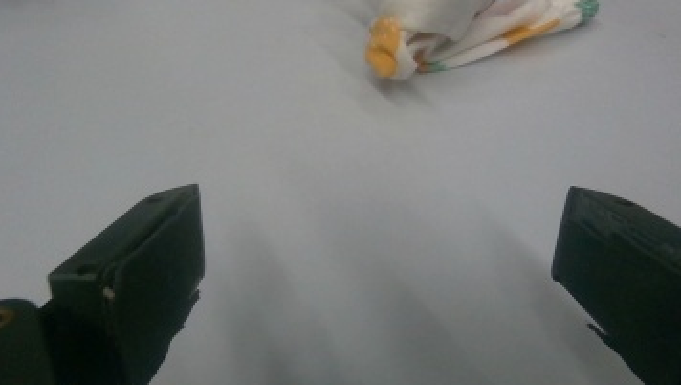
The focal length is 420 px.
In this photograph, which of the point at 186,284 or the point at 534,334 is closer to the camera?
the point at 186,284

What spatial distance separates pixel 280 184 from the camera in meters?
0.16

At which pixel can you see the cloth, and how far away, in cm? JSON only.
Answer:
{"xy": [465, 6], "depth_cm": 17.9}

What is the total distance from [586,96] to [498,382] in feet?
0.47

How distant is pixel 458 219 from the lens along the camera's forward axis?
152mm

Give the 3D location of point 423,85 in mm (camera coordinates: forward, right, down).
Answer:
(197, 39, -51)

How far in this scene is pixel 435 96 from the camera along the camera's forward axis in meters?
0.19

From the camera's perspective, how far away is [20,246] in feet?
0.47

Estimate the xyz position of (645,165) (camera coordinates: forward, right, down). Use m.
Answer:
(0.169, 0.124, -0.011)

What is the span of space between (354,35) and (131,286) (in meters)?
0.19

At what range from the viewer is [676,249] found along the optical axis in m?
0.07

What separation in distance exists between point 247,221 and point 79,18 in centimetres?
17.3

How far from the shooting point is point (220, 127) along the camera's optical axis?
17.7 cm

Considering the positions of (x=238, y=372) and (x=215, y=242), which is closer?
(x=238, y=372)

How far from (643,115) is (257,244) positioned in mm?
179

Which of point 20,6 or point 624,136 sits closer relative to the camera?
point 624,136

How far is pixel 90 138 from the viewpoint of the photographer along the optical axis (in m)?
0.17

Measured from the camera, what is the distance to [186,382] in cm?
11.7
